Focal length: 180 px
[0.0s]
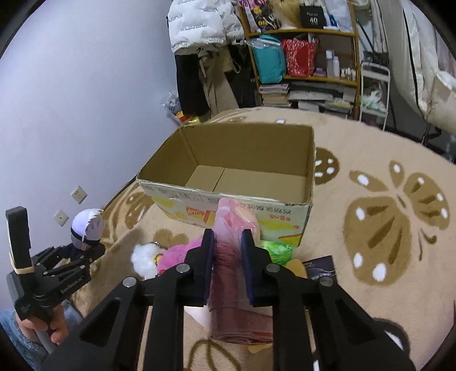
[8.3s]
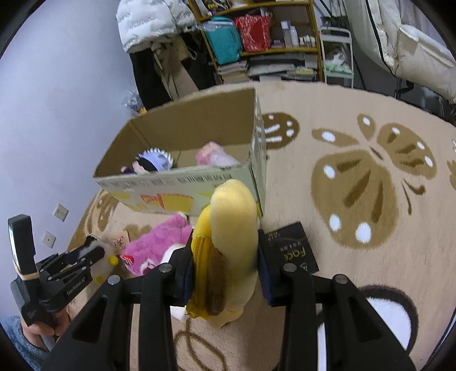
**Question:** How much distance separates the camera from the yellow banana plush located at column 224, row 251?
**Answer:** Looks like 8.3cm.

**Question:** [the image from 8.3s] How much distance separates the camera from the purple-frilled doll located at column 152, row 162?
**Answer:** I'd say 27.9cm.

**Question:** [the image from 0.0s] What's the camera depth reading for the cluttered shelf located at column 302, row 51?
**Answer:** Somewhere near 72.8cm.

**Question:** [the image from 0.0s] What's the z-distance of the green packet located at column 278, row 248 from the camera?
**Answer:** Around 21.1cm.

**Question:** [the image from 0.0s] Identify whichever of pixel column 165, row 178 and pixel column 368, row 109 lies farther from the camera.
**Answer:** Pixel column 368, row 109 is deeper.

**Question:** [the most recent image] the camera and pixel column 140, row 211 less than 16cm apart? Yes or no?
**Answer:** No.

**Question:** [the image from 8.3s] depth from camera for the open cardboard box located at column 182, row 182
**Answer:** Its depth is about 17.5cm.

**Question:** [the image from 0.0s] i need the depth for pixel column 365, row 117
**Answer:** I'd estimate 78.9cm.

